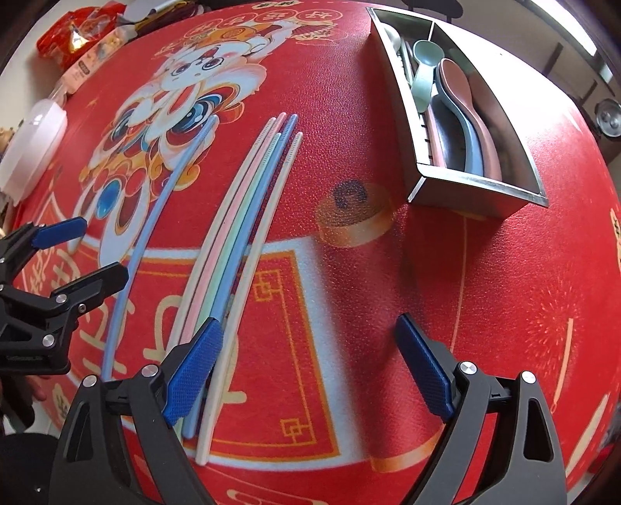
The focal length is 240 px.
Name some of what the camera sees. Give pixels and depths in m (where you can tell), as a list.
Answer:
- steel tray (477, 194)
- blue chopstick (148, 226): 0.143 m
- white bowl (31, 148)

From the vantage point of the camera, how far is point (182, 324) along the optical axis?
11.9 centimetres

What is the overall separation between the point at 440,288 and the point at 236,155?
6.11 inches

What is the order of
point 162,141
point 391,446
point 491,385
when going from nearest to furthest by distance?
point 491,385 → point 391,446 → point 162,141

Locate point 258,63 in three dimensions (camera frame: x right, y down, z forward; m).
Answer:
(-0.049, -0.203, 0.186)

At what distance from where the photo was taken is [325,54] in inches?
7.17

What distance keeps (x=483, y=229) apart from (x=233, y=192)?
0.16 metres

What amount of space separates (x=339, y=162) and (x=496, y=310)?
0.14 meters

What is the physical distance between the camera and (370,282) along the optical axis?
0.403 feet

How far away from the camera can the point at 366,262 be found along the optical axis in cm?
12.6

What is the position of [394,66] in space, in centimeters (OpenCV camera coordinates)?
(6.0, -13.0, 11.5)

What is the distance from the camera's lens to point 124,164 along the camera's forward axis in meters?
0.17

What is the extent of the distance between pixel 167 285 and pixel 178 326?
1.13 inches

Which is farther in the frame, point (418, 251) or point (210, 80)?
point (210, 80)

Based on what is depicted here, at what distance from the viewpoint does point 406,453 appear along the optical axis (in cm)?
9.5

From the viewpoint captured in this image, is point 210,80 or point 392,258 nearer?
point 392,258

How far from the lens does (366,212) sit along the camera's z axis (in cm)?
13.3

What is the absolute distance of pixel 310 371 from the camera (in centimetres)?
11.4
